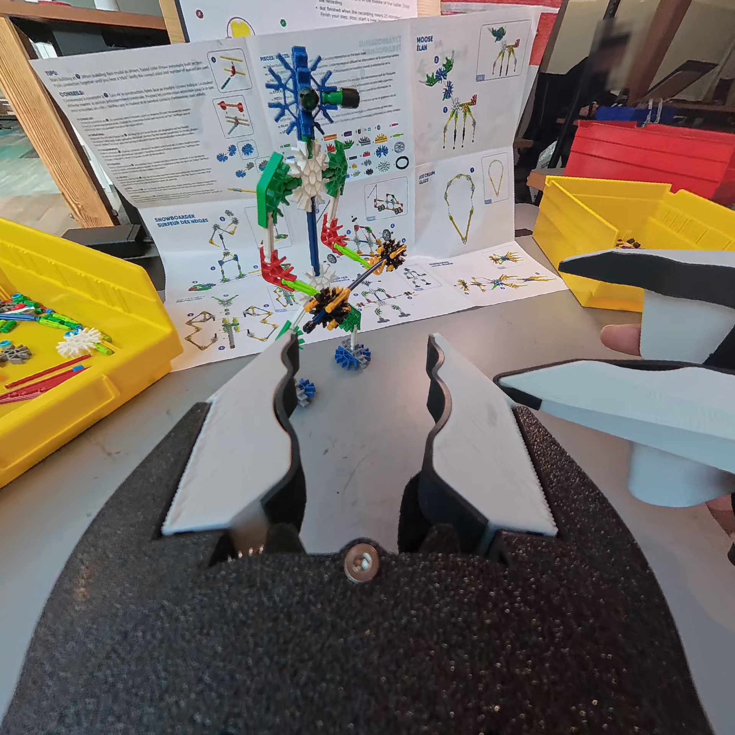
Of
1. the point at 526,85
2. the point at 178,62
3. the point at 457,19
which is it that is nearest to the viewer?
the point at 178,62

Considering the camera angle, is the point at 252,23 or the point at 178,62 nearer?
the point at 178,62

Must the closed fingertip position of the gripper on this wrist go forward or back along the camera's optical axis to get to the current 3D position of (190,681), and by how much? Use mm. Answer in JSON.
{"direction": "back", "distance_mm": 113}

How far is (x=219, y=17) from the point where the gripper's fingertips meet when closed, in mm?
425

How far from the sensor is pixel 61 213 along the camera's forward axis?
2.439m

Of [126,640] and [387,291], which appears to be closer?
[126,640]

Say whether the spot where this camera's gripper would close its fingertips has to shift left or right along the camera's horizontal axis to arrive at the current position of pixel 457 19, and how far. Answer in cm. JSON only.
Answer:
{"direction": "right", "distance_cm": 10.8}

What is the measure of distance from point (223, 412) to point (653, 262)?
0.621 feet

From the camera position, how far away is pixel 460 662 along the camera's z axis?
42mm

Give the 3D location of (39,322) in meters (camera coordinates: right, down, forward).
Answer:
(-0.363, -0.050, 0.341)

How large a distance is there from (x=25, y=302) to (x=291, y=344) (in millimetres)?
443

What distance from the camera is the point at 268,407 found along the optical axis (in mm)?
91

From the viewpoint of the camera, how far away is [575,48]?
3.334 m

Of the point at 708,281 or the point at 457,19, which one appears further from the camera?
the point at 457,19

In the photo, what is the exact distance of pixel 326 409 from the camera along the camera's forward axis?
0.918 ft

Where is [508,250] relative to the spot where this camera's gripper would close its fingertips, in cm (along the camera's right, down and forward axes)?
(24.7, -19.1, 38.8)

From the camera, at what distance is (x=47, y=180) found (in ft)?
9.888

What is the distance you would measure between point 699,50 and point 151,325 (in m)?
6.420

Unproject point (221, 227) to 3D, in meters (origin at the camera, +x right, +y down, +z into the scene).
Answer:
(-0.202, -0.194, 0.427)

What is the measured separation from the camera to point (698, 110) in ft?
9.268

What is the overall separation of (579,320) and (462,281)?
0.163m

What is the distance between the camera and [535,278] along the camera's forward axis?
0.487 metres

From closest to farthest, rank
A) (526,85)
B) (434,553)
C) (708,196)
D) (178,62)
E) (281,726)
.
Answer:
(281,726), (434,553), (178,62), (526,85), (708,196)

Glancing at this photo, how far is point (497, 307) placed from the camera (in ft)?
1.372

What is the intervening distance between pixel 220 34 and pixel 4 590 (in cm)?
51.0

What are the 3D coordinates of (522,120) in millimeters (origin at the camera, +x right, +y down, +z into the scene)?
(1563, -2484, 3104)
